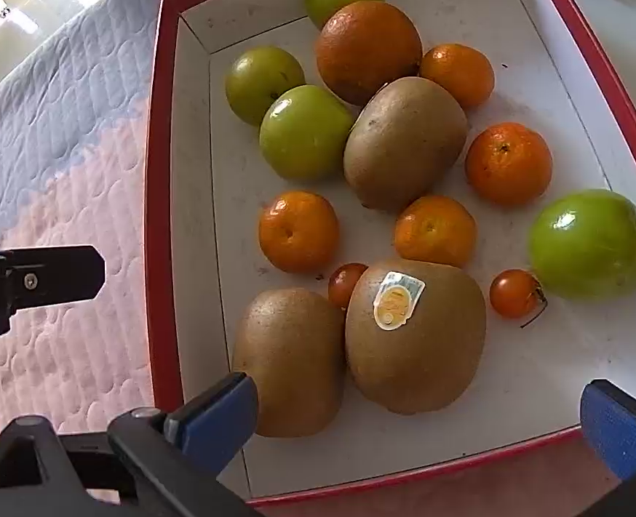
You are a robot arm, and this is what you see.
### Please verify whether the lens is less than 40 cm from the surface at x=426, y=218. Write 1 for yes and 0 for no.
1

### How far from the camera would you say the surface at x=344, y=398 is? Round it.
25 cm

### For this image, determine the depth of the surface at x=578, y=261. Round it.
20 cm

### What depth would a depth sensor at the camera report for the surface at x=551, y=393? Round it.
22 cm

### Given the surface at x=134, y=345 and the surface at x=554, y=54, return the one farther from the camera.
The surface at x=134, y=345

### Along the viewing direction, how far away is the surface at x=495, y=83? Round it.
28 cm

